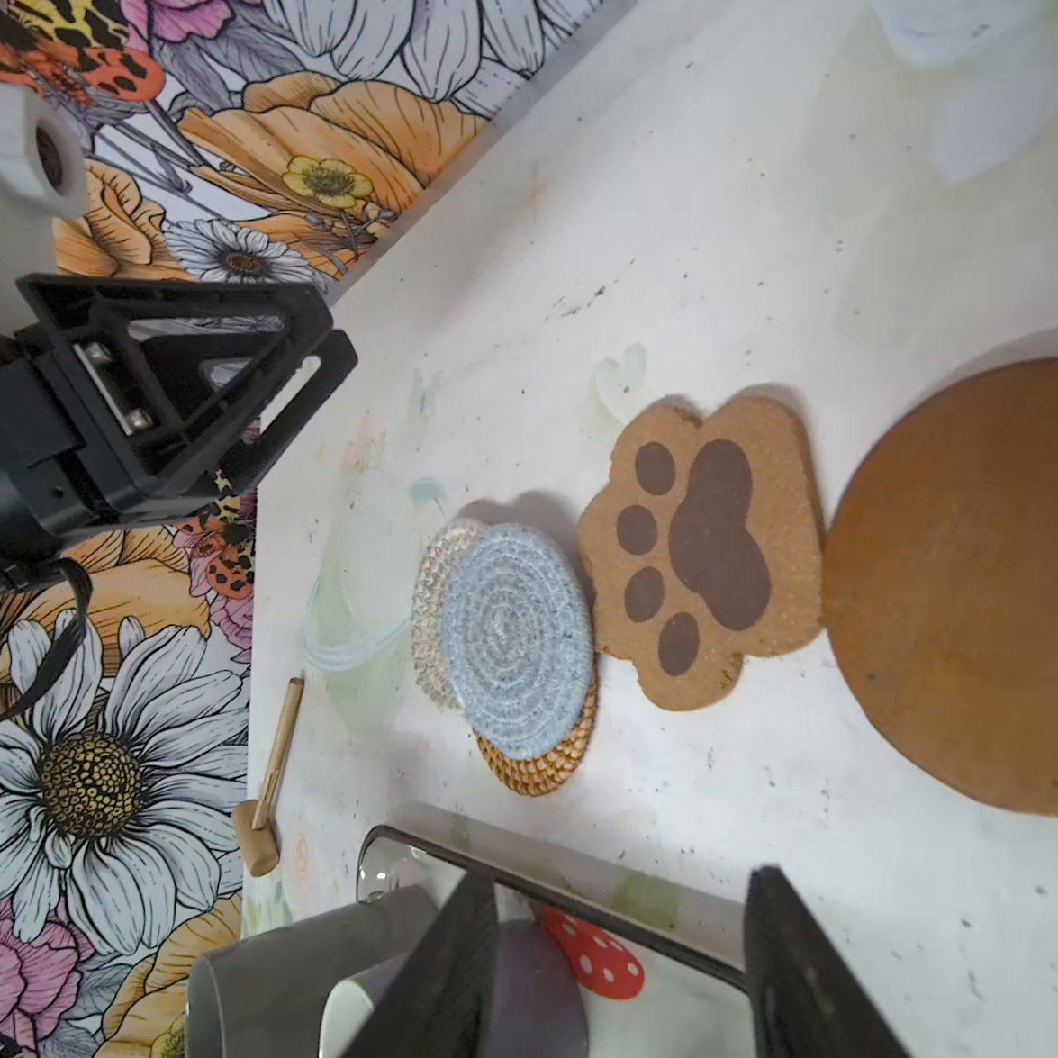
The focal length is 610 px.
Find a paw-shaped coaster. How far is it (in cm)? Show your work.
Position in the image: (700, 533)
Opposite edges: (681, 409), (722, 697)
Span in the image = sqrt((722 - 681)^2 + (697 - 409)^2) = 291 px
Actual span: about 10.9 cm
Depth = focal length * actual span / span in the image = 610 * 10.9 / 291 = 22.8 cm
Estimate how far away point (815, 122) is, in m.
0.22
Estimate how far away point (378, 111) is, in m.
0.41
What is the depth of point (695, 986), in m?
0.23
